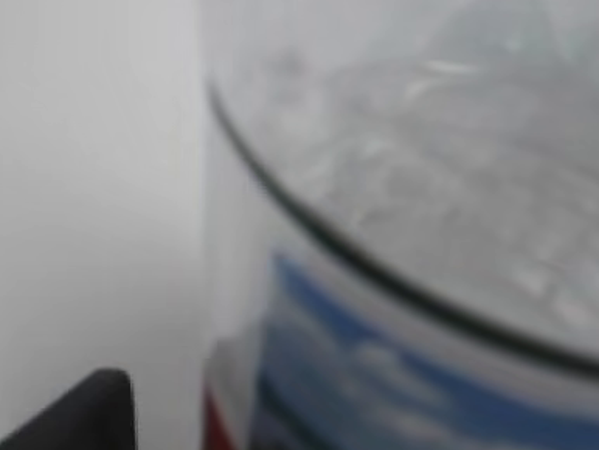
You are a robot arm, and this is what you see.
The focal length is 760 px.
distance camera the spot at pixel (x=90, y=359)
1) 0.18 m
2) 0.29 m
1
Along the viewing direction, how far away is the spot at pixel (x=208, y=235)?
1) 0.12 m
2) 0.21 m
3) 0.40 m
2
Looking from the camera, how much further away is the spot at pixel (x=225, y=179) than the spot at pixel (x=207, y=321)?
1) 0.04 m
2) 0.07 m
1
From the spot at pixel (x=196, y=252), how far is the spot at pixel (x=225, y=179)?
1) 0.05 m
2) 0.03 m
2
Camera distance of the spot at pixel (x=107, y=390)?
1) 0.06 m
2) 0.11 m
2
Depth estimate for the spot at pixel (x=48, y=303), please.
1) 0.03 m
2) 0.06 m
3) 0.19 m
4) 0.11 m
3
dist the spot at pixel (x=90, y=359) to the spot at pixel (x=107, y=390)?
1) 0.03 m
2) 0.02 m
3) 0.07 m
3
